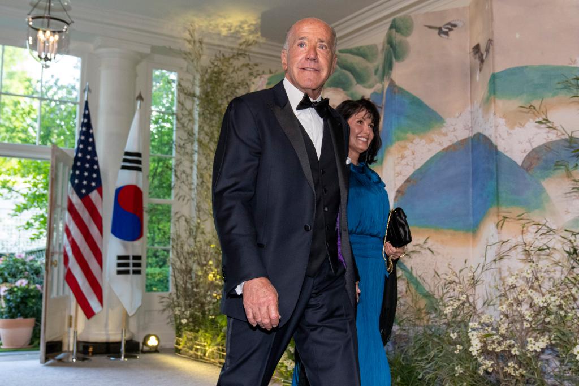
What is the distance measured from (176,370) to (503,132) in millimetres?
3209

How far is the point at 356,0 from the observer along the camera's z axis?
5.98 m

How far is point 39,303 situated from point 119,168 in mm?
2801

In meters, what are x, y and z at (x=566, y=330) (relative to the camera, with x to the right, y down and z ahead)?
(1.30, 0.64, 2.95)

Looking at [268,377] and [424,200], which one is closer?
[268,377]

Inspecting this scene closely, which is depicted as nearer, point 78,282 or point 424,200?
point 424,200

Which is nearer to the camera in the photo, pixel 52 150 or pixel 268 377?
pixel 268 377

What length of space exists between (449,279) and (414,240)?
3.78 feet

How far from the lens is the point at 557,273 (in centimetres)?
390

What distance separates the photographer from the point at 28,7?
6.05 metres

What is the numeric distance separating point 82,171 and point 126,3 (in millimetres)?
1689

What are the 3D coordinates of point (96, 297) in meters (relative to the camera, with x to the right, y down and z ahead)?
(-1.78, 0.97, 5.86)

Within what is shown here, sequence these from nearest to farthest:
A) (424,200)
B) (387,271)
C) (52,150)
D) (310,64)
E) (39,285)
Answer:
(310,64) < (387,271) < (424,200) < (52,150) < (39,285)

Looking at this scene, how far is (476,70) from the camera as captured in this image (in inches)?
183

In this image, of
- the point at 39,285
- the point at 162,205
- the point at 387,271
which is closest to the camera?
the point at 387,271

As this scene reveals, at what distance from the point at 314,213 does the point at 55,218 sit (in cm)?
472

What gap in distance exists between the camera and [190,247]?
21.6 ft

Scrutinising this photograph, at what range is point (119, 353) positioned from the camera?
6117 millimetres

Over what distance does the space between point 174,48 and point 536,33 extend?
3920mm

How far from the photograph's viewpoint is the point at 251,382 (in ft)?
5.19

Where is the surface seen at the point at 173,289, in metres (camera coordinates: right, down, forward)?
(-1.25, 1.04, 6.82)

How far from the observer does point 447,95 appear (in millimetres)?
4836

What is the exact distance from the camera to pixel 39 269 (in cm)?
873
